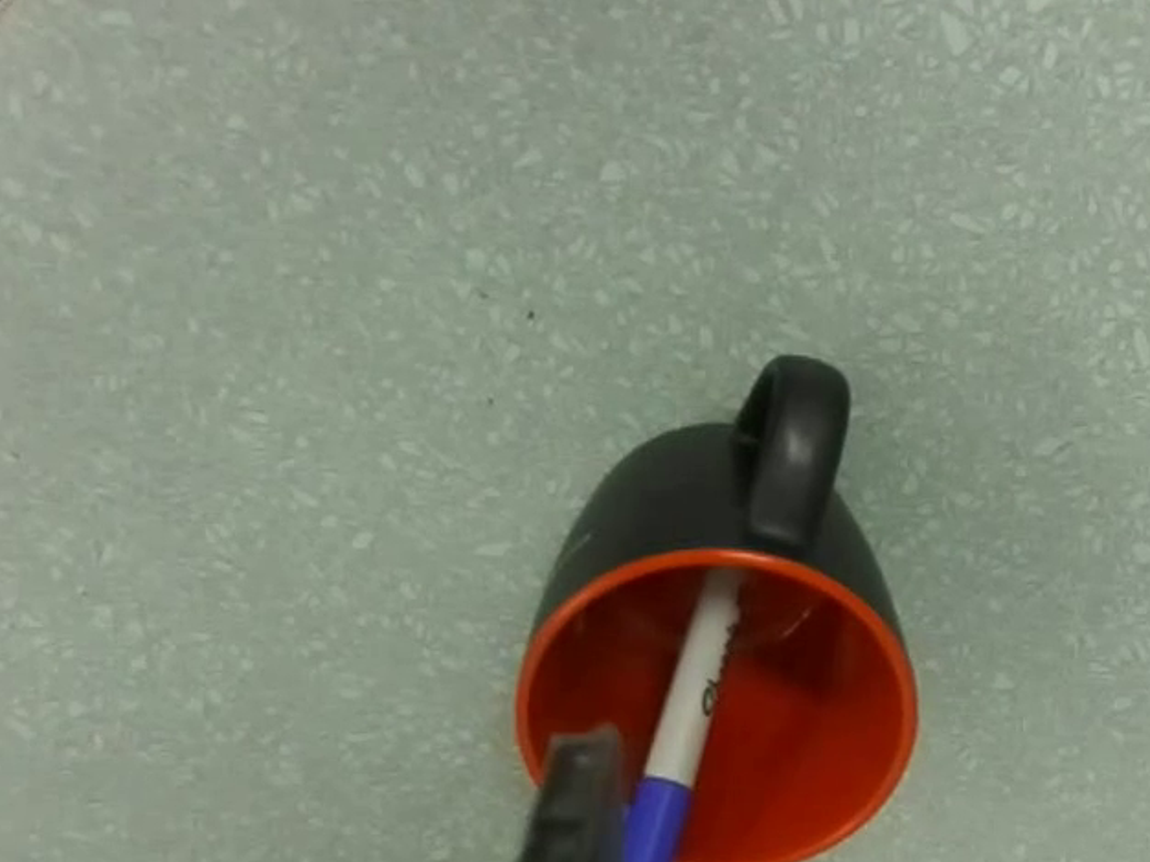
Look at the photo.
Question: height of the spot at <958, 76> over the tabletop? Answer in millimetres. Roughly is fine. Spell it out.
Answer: Zero millimetres.

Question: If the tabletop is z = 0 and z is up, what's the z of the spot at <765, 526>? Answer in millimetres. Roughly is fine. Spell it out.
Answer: Seventy-six millimetres.

